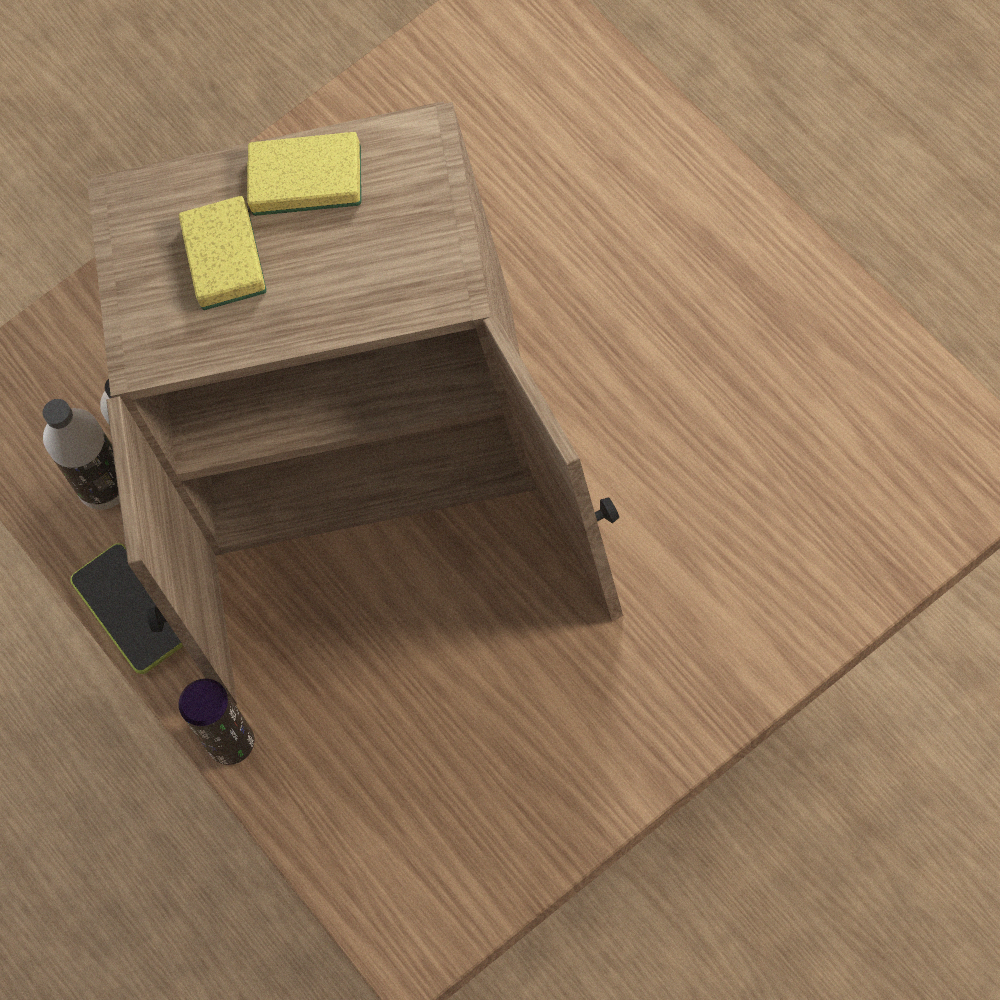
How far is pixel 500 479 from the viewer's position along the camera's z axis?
3122mm

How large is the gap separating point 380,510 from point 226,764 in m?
0.33

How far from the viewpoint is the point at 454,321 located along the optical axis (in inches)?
108.75

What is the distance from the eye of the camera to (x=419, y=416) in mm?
2947

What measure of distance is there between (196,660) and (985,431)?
896 mm

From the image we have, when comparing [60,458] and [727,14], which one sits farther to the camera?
[727,14]

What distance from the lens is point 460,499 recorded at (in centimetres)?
312.2

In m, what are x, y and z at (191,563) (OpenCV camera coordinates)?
(-0.327, 0.067, 2.980)

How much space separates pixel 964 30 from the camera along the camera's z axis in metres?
4.38

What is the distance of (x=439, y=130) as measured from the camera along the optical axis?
285.5 centimetres

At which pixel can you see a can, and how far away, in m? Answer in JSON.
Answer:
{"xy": [216, 721], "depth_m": 2.931}

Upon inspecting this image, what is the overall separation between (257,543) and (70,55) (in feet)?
5.62

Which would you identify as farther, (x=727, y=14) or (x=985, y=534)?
(x=727, y=14)

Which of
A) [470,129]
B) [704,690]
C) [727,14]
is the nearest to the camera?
[704,690]

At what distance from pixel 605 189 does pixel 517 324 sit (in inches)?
7.84

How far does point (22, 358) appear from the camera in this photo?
10.809 feet

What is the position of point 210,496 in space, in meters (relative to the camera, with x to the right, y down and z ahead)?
(-0.324, -0.004, 3.144)

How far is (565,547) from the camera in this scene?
3096mm
